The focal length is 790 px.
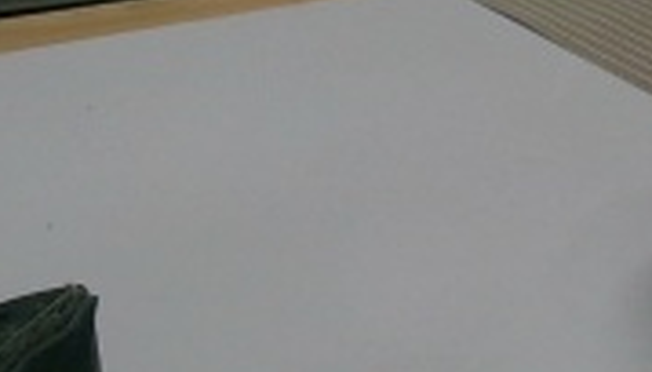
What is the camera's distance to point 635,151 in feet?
1.12

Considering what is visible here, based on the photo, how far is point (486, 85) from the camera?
0.39 meters

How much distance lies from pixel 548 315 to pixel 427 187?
82 mm

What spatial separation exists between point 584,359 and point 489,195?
0.09m

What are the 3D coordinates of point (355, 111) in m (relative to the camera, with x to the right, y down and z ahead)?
(0.014, -0.033, 0.366)

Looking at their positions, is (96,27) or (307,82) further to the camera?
(96,27)

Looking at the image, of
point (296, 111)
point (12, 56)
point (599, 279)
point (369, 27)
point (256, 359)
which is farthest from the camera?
point (369, 27)

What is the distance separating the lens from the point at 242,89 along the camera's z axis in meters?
0.38

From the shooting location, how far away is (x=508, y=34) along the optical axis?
44.6cm

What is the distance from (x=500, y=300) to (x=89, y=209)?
0.15 metres

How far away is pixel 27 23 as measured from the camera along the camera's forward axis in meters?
0.45

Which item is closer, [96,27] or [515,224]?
[515,224]

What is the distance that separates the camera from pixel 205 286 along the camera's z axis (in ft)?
0.85

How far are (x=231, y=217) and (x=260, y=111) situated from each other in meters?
0.08

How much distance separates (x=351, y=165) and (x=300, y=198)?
0.105 feet

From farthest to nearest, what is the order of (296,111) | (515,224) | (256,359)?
(296,111) > (515,224) > (256,359)

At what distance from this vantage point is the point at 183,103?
1.204 feet

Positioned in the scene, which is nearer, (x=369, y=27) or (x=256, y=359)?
(x=256, y=359)

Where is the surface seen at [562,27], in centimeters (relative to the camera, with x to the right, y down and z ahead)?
(13.8, -9.1, 45.7)

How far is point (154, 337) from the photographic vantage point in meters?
0.24

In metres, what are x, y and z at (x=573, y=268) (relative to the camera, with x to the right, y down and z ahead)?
(0.088, 0.029, 0.270)

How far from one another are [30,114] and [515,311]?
0.23m

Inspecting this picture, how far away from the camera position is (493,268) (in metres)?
0.27
